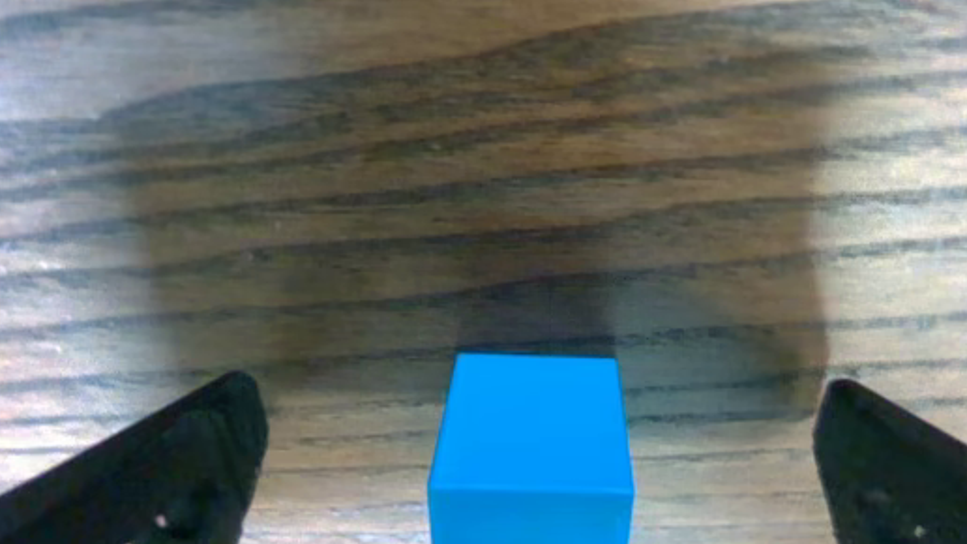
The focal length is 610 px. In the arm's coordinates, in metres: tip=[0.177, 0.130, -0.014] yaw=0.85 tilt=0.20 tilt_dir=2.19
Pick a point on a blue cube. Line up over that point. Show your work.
Blue cube: pixel (531, 453)
Going straight down, the gripper lands at: (543, 403)
Gap right in the image ≈ -0.001 m
Gap up in the image ≈ 0.006 m (as if seen from straight overhead; perspective puts the point's pixel below the landing spot)
Image right, in the arm's axes = (cos(yaw), sin(yaw)) = (cos(0.85), sin(0.85)) = (0.660, 0.751)
Image up, in the arm's axes = (-sin(yaw), cos(yaw)) = (-0.751, 0.660)
Move = gap right × image right + gap up × image up = -0.001 × (0.660, 0.751) + 0.006 × (-0.751, 0.660) = (-0.005, 0.003) m
New position = tip + move = (0.177, 0.130) + (-0.005, 0.003) = (0.172, 0.133) m
Length of the move = √((-0.005)² + 0.003²) = 0.006 m
Lined up already (within 0.02 m)? 0.006 < 0.02, so yes
